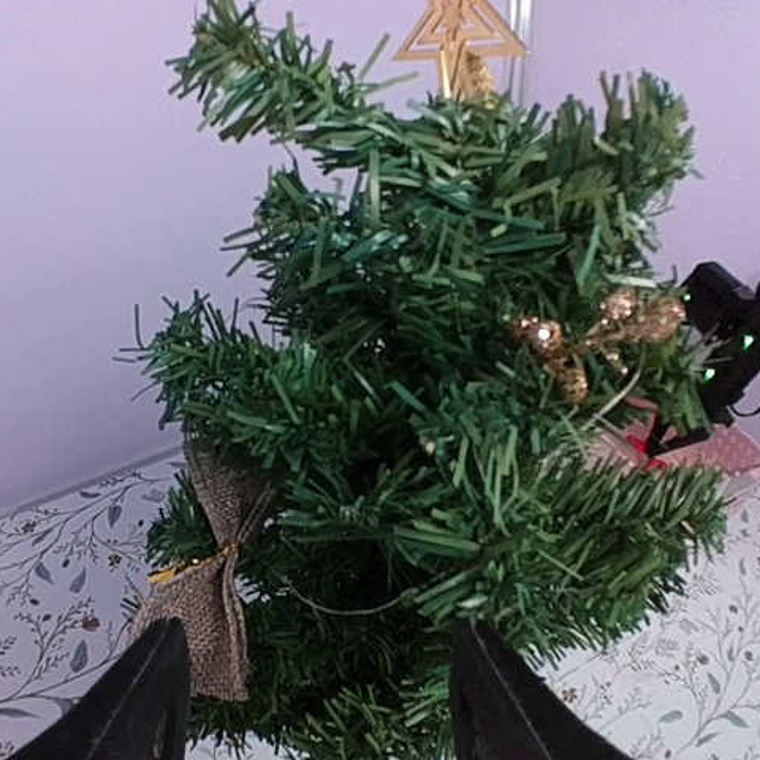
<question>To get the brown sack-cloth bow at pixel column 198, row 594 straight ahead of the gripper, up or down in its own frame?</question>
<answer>down</answer>
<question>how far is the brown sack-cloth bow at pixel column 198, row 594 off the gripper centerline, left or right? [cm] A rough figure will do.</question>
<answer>left: 4 cm</answer>
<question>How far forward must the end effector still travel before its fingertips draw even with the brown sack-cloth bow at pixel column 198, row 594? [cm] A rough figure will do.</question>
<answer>5 cm</answer>
